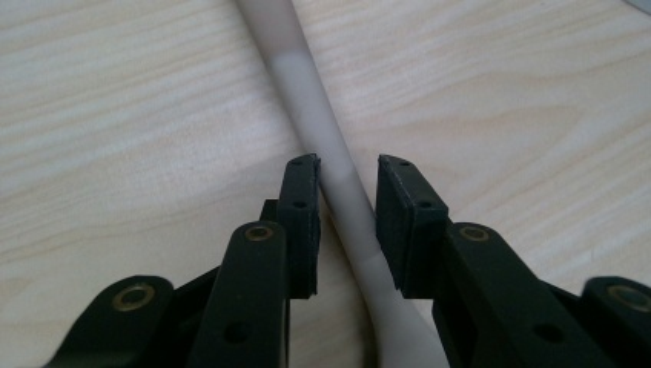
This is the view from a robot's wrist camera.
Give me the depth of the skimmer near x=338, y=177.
0.100 m.

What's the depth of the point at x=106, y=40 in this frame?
0.130 m.

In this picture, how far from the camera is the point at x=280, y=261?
0.066 m.

